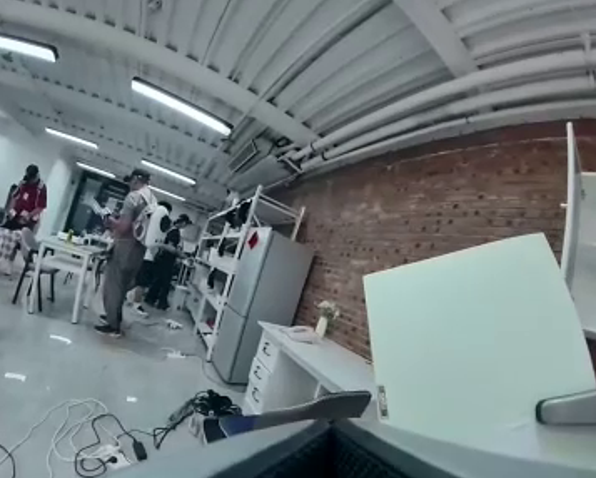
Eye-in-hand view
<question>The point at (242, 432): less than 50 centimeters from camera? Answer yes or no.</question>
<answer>No</answer>
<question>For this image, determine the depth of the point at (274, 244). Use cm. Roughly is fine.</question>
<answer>235 centimeters or so.</answer>
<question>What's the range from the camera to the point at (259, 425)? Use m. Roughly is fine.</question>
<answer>Looks like 0.66 meters.</answer>
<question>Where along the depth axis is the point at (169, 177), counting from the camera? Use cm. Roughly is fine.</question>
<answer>The point at (169, 177) sits about 517 centimeters away.</answer>
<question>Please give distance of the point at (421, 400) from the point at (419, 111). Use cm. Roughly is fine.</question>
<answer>roughly 213 centimeters</answer>
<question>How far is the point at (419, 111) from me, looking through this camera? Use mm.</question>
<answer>I'd estimate 1801 millimeters.</answer>
